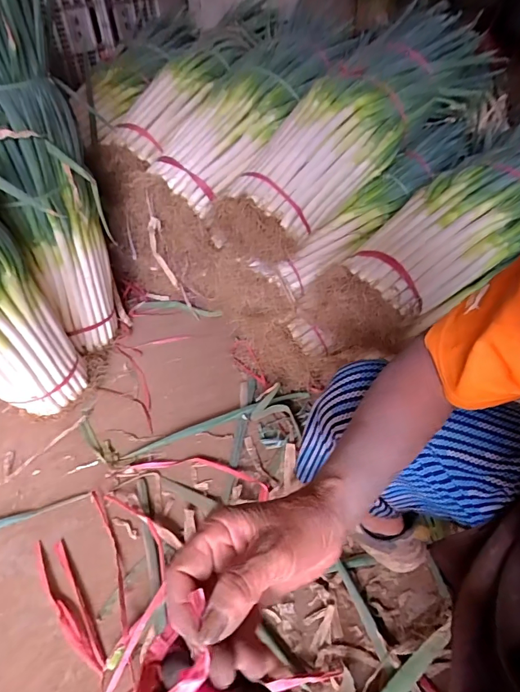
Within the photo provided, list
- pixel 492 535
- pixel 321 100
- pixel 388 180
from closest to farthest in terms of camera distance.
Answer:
1. pixel 492 535
2. pixel 321 100
3. pixel 388 180

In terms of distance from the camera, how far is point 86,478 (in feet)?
2.93

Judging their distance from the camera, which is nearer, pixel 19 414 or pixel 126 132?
pixel 19 414

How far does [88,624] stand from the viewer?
678 mm

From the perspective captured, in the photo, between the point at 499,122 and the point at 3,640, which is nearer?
the point at 3,640

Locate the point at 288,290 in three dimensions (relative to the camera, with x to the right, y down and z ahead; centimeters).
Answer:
(7.0, -13.5, 101.6)

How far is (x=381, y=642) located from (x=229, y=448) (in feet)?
1.48

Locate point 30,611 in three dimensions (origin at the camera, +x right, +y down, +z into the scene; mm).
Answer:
(-394, 457, 699)

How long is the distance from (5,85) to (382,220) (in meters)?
0.87

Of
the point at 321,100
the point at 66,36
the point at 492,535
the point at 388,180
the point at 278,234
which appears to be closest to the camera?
the point at 492,535

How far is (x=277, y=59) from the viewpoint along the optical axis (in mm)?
1136

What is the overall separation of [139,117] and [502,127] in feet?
3.29

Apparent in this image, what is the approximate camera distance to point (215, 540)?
0.26m

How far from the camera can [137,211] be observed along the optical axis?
1150 millimetres

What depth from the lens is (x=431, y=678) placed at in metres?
0.61

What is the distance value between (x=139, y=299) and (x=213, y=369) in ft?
1.35

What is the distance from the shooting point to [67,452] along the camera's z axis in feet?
3.10

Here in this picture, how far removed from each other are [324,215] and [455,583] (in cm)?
77.1

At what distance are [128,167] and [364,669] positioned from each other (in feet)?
3.92

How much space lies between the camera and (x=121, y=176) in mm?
1156

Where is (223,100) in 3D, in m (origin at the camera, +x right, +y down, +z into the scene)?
(-0.097, -0.643, 1.101)

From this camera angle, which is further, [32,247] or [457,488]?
[32,247]

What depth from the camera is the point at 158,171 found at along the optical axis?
1.04 m
